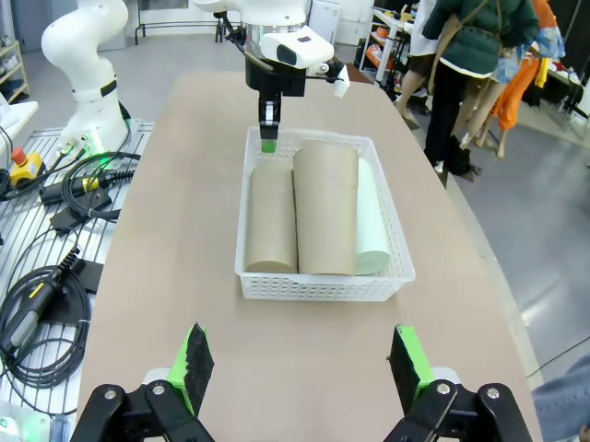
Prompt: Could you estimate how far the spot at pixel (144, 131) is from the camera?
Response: 835 millimeters

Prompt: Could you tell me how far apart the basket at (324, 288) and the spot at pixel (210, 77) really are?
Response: 685 millimeters

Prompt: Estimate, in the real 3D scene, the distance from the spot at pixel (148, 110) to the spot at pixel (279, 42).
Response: 2186 millimeters

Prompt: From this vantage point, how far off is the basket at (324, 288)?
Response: 393 millimeters

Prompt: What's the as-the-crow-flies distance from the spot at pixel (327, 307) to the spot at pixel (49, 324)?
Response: 490 millimeters

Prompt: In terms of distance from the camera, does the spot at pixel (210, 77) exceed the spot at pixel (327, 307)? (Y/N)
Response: Y

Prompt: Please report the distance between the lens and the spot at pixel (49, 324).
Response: 471 millimeters

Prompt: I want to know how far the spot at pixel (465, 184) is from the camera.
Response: 2123 millimeters

